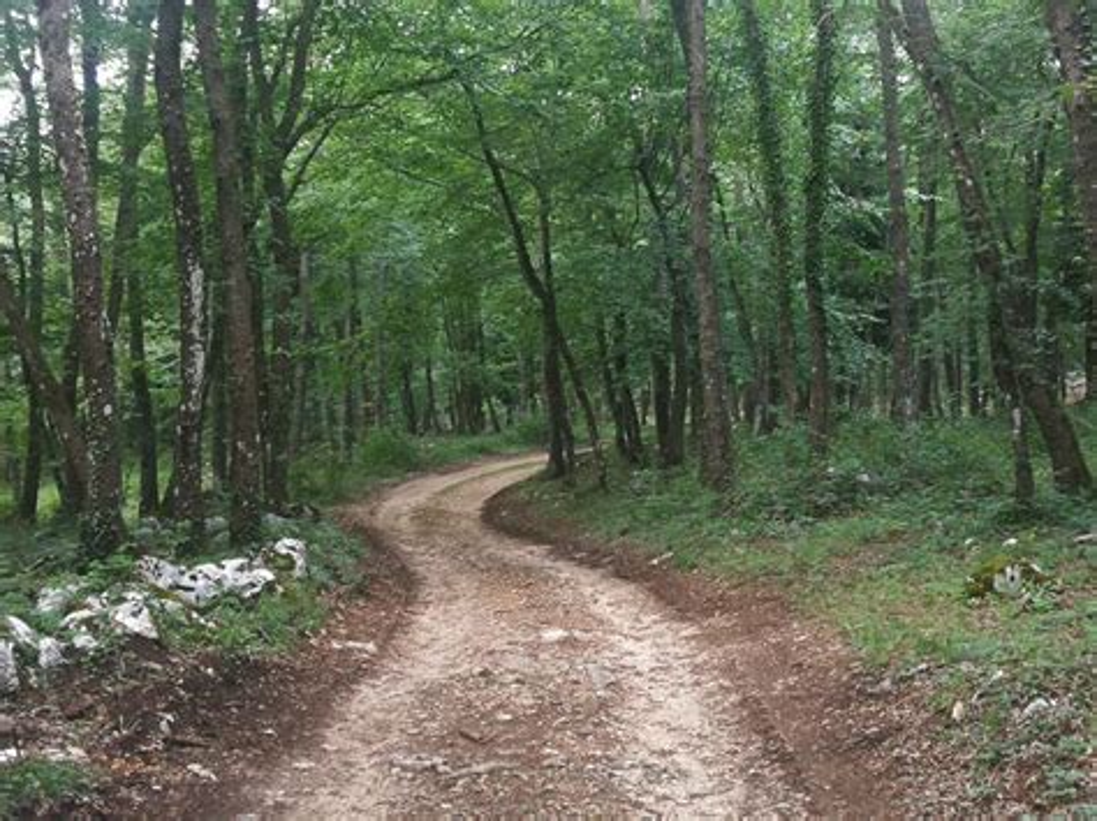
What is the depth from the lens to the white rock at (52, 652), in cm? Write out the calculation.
Edges: (49, 636), (49, 668)
Real size parallel to the image plane ≈ 23.3 cm
Size in the image = 668 − 636 = 32 px
Focal length ≈ 960 px
Distance = focal length × real size ÷ size in the image = 960 × 23.3 ÷ 32 = 699.0 cm
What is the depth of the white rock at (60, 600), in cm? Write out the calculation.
Edges: (36, 601), (79, 595)
Real size parallel to the image plane ≈ 36.4 cm
Size in the image = √((79 − 36)² + (601 − 595)²) = 43 px
Distance = focal length × real size ÷ size in the image = 960 × 36.4 ÷ 43 = 812.7 cm
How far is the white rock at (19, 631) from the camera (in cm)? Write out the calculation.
Edges: (5, 619), (36, 644)
Real size parallel to the image plane ≈ 29.4 cm
Size in the image = √((36 − 5)² + (644 − 619)²) = 40 px
Distance = focal length × real size ÷ size in the image = 960 × 29.4 ÷ 40 = 705.6 cm
